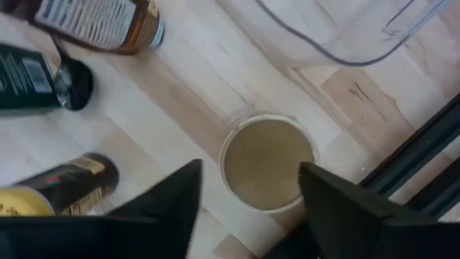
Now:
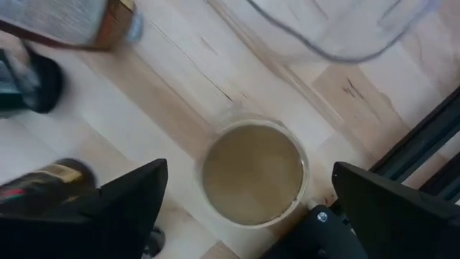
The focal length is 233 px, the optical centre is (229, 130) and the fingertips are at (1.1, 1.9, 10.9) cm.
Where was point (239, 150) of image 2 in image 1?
[258, 142]
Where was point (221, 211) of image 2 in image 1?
[241, 197]
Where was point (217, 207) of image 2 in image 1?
[238, 194]
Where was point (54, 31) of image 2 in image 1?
[91, 36]
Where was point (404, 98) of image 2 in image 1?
[409, 101]
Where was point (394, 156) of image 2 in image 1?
[402, 154]
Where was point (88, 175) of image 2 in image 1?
[111, 168]
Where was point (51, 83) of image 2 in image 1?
[84, 83]
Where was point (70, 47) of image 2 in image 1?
[104, 52]
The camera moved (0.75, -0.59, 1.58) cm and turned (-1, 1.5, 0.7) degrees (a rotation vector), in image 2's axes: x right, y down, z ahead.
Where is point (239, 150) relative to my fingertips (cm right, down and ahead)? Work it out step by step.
In image 1: (258, 142)
Lens distortion: small
Without the rotation = (258, 142) rotated by (1, -1.5, -0.7) degrees = (252, 138)
Disparity in x = 252 - 239 = 13 px
Pixels from centre = 252 - 229 = 23 px
Depth = (focal length · move right - pixels from centre · move ahead) / disparity = (233 · 0.75 - 23 · 1.58) / 13 = (174.75 - 36.34) / 13 = 138.41 / 13 = 10.6 cm
Right of the camera = (x - centre x) · depth / focal length = (239 - 229) · 10.6 / 233 = 0.5 cm
Down from the camera = (y - centre y) · depth / focal length = (150 - 130) · 10.6 / 233 = 0.9 cm
From the fingertips = (right, down, depth) - fingertips = (0.5, 0.9, 10.6) - (1.1, 1.9, 10.9) = (-0.6, -1.0, -0.3) cm
Between the fingers? yes
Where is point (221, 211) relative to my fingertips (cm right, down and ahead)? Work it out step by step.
In image 1: (241, 197)
Lens distortion: small
Without the rotation = (241, 197) rotated by (1, -1.5, -0.7) degrees = (236, 192)
Disparity in y = 192 - 211 = -19 px
Pixels from centre = 192 - 130 = 62 px
Depth = (focal length · move down - pixels from centre · move ahead) / disparity = (233 · (-0.59) - 62 · 1.58) / (-19) = (-137.47 - 97.96) / (-19) = -235.43 / (-19) = 12.4 cm
Right of the camera = (x - centre x) · depth / focal length = (221 - 229) · 12.4 / 233 = -0.4 cm
Down from the camera = (y - centre y) · depth / focal length = (211 - 130) · 12.4 / 233 = 4.3 cm
From the fingertips = (right, down, depth) - fingertips = (-0.4, 4.3, 12.4) - (1.1, 1.9, 10.9) = (-1.5, 2.4, 1.5) cm
Between the fingers? no
